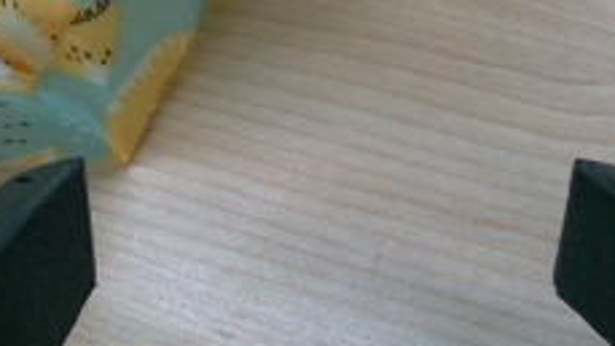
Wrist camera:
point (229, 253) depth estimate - 139 mm
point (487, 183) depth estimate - 146 mm
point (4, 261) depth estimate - 68 mm
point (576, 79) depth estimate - 161 mm
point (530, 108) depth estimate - 157 mm
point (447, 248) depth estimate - 139 mm
